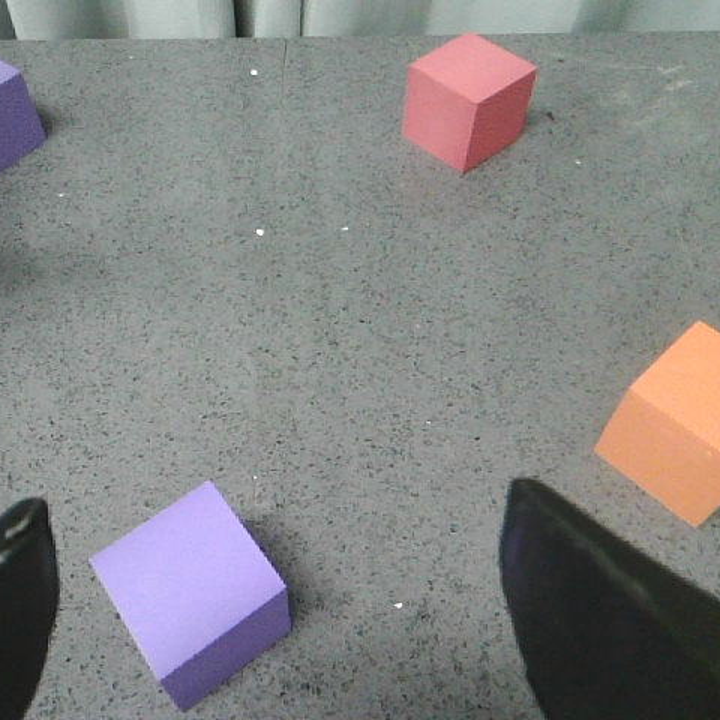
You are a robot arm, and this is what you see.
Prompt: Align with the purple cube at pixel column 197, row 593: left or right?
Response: left

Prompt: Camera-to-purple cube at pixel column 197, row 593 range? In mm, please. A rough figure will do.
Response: 299

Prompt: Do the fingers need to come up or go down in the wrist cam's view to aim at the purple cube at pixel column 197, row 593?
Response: down

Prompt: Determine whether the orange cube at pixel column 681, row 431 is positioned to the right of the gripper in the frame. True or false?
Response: true

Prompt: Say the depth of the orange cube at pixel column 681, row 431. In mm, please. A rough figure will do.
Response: 336

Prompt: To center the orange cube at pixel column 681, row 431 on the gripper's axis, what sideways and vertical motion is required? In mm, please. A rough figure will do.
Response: right by 181 / down by 84

